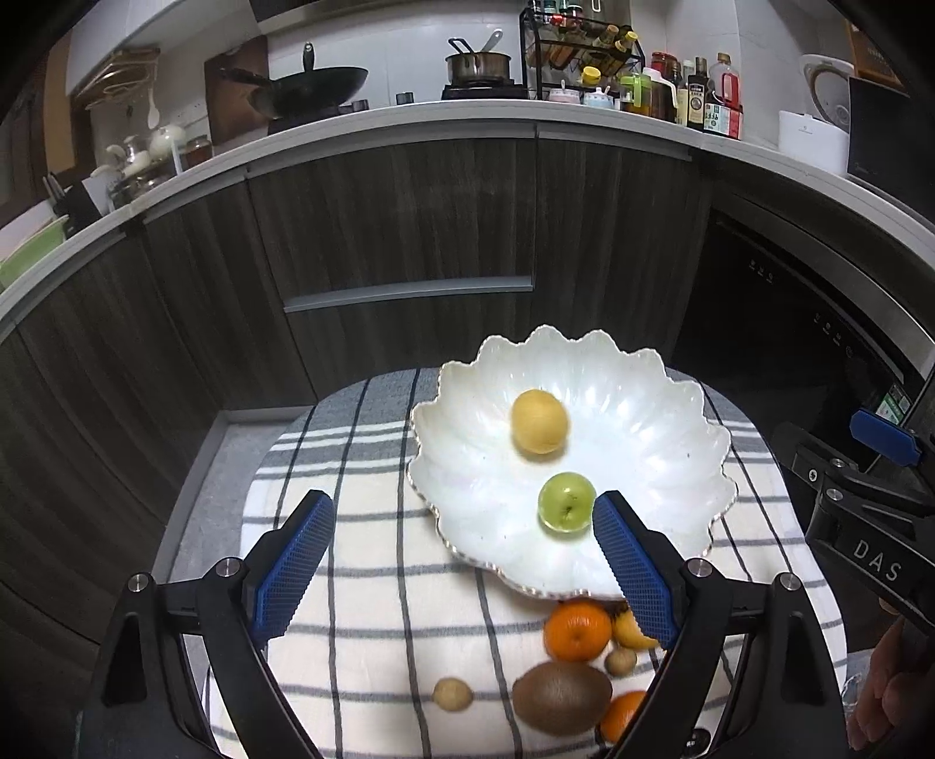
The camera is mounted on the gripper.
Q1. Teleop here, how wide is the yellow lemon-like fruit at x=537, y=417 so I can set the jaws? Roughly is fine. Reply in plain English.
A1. From the image, the width of the yellow lemon-like fruit at x=537, y=417 is estimated at 2 in.

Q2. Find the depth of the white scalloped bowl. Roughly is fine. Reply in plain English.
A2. The scene depth at the white scalloped bowl is 13 in.

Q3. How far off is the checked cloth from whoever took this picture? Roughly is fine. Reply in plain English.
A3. The estimated depth of the checked cloth from the camera is 9 in.

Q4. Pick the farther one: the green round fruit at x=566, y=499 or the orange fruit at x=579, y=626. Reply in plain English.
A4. Between the orange fruit at x=579, y=626 and the green round fruit at x=566, y=499, the one that lies farther from the camera is the green round fruit.

